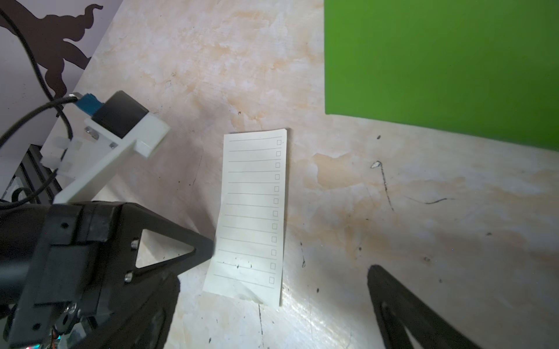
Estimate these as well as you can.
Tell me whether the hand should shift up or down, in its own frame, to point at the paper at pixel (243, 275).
Shift down.

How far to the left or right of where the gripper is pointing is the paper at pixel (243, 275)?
About 2.7 cm to the left, I think.

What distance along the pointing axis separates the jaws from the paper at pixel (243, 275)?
Approx. 5.4 cm.

